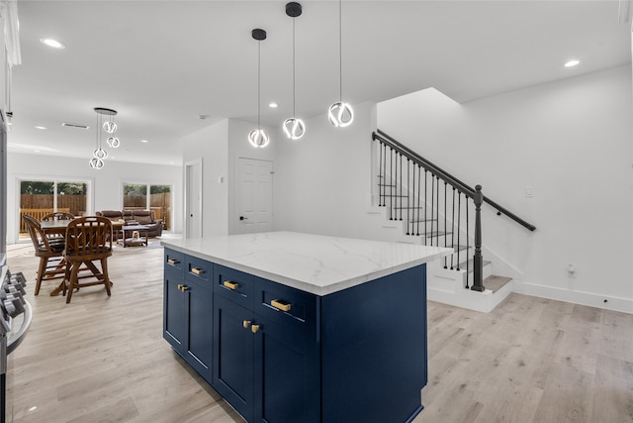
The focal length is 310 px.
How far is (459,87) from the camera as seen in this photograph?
12.6 feet

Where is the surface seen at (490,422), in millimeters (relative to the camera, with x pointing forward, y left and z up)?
(1668, -942, -1144)

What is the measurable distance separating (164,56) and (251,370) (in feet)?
9.94

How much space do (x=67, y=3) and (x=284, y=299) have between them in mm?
2695

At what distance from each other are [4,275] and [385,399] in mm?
1687

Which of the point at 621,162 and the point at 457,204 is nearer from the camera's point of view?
the point at 621,162

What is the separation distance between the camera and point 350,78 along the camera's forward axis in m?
3.61

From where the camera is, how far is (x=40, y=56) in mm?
3033

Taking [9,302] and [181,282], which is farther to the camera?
[181,282]

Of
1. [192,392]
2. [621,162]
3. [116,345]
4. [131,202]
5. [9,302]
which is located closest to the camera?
[9,302]

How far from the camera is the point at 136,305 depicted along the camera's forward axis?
353 centimetres

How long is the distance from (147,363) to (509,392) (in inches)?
98.1

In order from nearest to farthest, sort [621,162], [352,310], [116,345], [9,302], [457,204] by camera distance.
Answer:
[9,302] → [352,310] → [116,345] → [621,162] → [457,204]

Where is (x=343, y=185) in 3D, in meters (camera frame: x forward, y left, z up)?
(4.77, -0.42, 0.40)

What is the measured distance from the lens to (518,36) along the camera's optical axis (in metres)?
2.67

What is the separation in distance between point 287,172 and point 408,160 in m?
2.23

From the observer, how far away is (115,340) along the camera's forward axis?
8.73ft

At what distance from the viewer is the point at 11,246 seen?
8.02 meters

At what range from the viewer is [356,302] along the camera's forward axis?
135 cm

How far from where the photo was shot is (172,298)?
2.35m

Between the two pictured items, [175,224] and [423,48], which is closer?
[423,48]

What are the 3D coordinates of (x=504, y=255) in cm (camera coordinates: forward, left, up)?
(408, -250, -58)

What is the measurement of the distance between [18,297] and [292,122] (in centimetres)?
212
